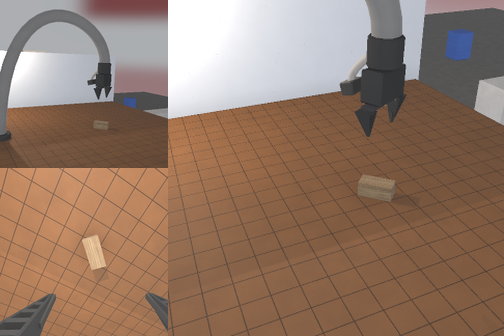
How far away does the block at (94, 252) sit from the point where this was shot (millimetres)? Roughly is fine. Digits only.
178
hey which is further back, the surface at (75, 250) or the surface at (101, 263)
surface at (75, 250)
Not the pixel distance, the real one: how far is the surface at (76, 262) from the block at (94, 252) (millimetres)? Roughly is fine. Digits only.
61
How far off is the surface at (145, 321) from whoever took this picture (millimetres)? Roughly is fine. Digits only.
255
Judging from the image, how far is the surface at (75, 250) from the surface at (25, 207) (millimetres)? Roughly is fine. Digits only.
136
Tell me how far into the scene the surface at (76, 262) sits, measured from the camera. In millimetres, please. Roughly is fine. Digits only.
219
